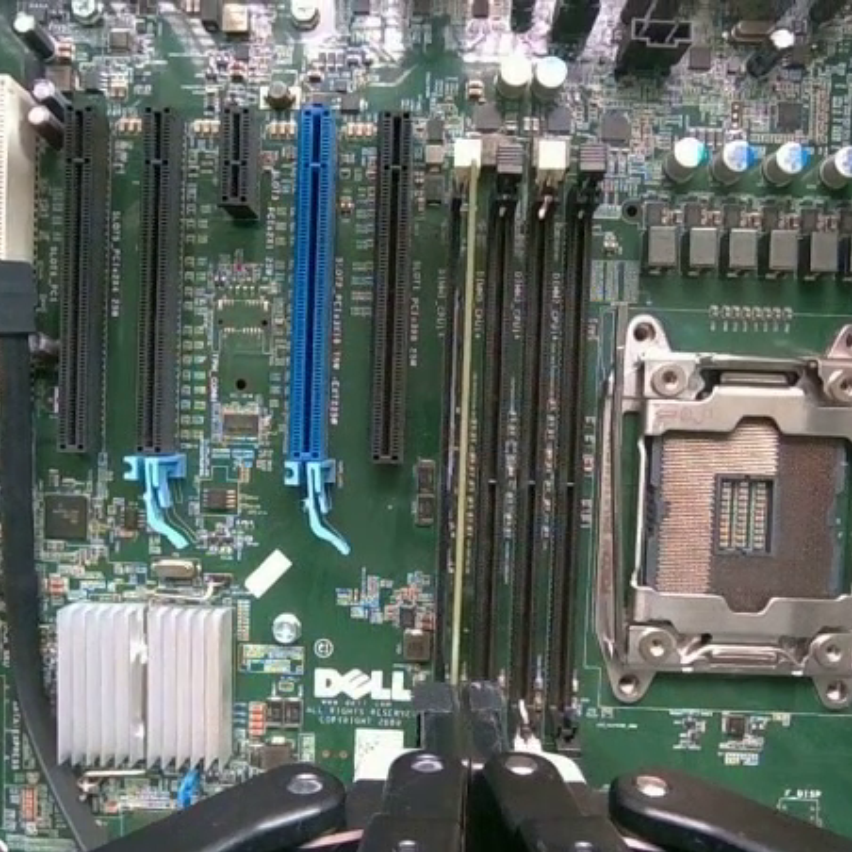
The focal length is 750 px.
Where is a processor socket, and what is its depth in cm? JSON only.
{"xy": [753, 460], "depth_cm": 19.5}
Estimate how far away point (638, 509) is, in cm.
19.5
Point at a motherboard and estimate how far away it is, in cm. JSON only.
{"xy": [472, 325], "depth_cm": 19.4}
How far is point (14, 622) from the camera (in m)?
0.197
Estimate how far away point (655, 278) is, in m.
0.197
